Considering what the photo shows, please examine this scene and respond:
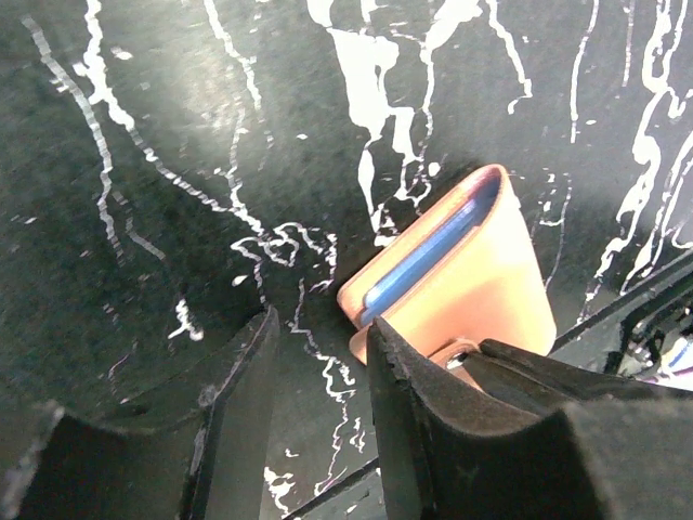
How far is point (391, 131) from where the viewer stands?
13.8 centimetres

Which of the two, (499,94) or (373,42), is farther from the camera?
(499,94)

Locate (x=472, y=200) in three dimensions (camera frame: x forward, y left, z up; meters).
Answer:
(0.162, -0.043, 0.020)

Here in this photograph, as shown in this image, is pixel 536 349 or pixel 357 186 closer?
pixel 357 186

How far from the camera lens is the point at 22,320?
0.11m

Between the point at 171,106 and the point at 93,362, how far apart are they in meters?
0.07

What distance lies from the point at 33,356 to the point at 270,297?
0.212ft

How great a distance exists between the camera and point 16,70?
0.277 ft

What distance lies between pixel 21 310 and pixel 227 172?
5.9 centimetres

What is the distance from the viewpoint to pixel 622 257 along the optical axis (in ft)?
0.88

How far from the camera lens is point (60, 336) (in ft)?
0.37

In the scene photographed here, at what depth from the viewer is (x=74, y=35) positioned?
0.285ft

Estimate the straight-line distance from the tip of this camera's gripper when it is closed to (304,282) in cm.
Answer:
1.3

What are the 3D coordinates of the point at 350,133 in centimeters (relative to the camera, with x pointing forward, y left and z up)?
(13.1, -0.1, 3.5)

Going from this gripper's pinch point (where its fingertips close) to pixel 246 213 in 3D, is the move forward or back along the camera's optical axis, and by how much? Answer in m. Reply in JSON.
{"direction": "back", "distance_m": 0.023}

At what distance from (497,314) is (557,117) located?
0.08m

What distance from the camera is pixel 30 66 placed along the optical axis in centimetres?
8.5

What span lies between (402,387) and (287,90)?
0.247 ft

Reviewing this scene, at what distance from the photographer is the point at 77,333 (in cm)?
11.6

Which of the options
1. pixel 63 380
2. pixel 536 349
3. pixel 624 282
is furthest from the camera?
pixel 624 282

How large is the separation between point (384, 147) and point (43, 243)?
93mm

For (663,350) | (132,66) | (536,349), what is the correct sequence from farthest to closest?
(663,350) → (536,349) → (132,66)

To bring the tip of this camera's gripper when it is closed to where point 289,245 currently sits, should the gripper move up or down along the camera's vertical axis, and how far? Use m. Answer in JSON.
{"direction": "up", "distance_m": 0.024}

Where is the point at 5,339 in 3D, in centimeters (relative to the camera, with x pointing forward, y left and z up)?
(10.7, 8.1, -1.9)

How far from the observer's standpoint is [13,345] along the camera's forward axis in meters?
0.11

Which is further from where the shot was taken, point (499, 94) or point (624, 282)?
point (624, 282)

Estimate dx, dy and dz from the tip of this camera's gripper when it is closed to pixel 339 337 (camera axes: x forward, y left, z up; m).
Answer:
(0.022, -0.006, -0.009)
